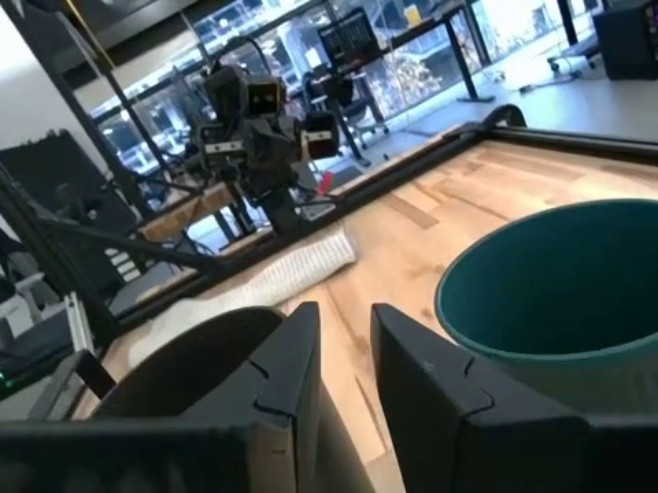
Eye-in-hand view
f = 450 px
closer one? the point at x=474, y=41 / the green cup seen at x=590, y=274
The green cup seen at x=590, y=274
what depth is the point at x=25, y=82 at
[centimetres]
395.2 centimetres
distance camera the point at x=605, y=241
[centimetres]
16.4 centimetres
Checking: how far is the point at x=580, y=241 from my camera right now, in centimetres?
16.9 centimetres
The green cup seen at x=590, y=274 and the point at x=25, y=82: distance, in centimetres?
499.1 centimetres
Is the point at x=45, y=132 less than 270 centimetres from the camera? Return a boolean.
False
